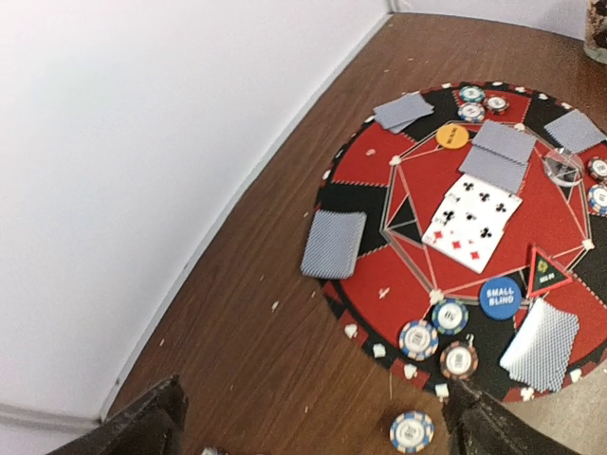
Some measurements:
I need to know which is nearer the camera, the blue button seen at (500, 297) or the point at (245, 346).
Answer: blue button seen at (500, 297)
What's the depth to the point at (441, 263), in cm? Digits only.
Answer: 35.4
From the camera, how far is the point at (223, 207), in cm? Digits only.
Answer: 54.7
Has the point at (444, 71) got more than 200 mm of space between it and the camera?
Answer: Yes
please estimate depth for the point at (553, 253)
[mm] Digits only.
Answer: 300
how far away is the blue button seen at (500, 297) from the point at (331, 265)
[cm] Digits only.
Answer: 20.3
